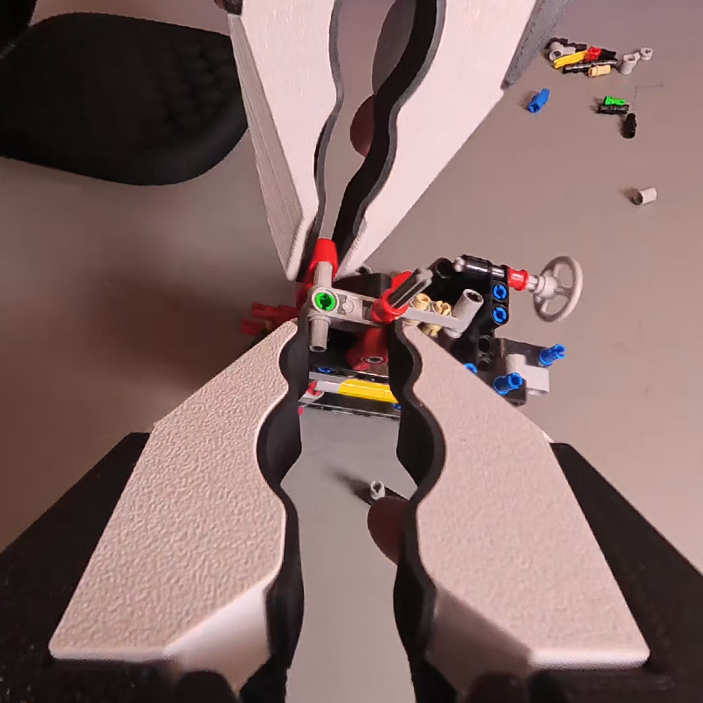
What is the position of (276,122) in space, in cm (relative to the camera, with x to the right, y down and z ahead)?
(-1.6, -5.0, 12.9)

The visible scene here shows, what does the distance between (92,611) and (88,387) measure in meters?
0.219

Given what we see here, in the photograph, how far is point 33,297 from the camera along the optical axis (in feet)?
0.969

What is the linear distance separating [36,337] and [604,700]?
0.290 m

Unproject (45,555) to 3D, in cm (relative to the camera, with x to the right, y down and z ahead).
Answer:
(-3.9, 2.7, 7.3)

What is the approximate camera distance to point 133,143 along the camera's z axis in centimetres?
32.4

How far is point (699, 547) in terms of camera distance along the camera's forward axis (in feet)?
0.684

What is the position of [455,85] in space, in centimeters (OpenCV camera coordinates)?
(2.4, -6.0, 13.2)

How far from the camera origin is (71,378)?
268 mm

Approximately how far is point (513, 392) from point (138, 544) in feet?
0.431

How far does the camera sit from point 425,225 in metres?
0.301

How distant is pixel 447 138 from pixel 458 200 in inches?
6.99

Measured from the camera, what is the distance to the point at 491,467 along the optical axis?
87mm

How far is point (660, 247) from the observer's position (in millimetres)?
283

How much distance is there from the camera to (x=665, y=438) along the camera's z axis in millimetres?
232

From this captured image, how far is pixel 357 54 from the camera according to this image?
38.1 cm
